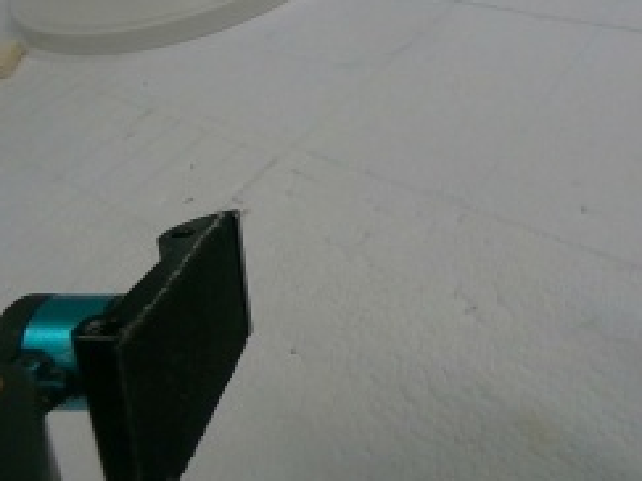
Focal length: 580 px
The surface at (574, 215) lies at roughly 16 centimetres from the camera.
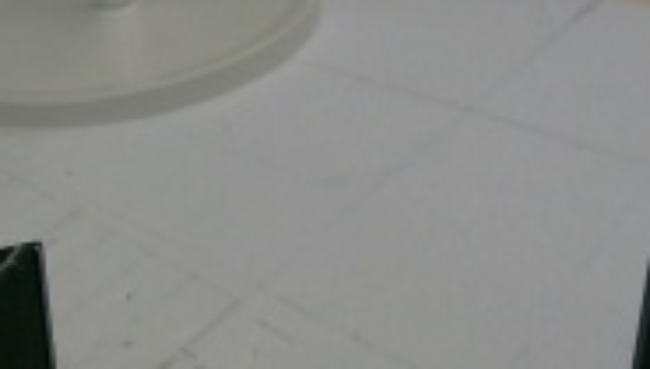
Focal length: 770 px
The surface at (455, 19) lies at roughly 38 centimetres from the camera.
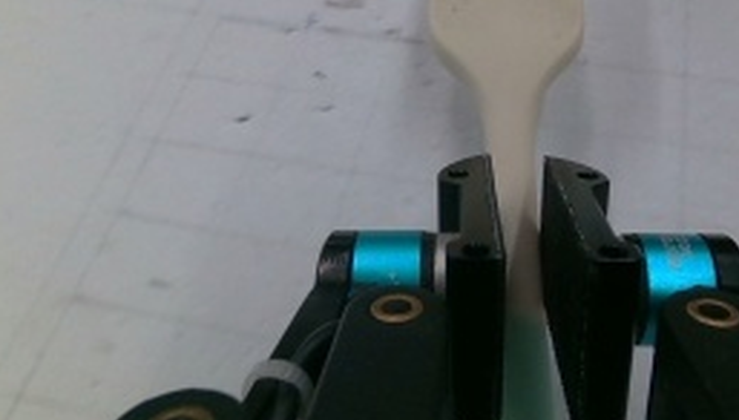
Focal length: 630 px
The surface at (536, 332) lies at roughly 9 centimetres from the camera.
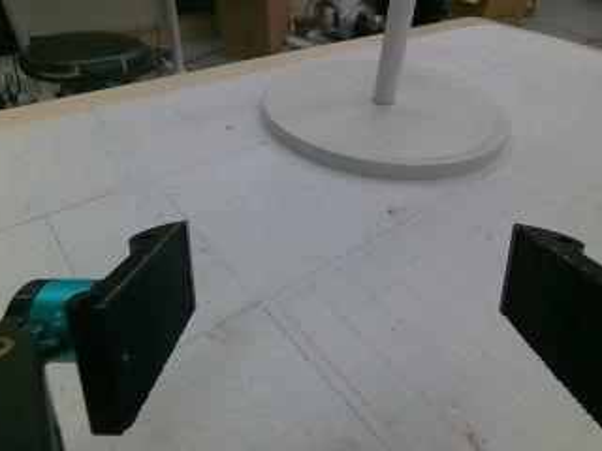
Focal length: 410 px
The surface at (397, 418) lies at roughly 15 centimetres from the camera.
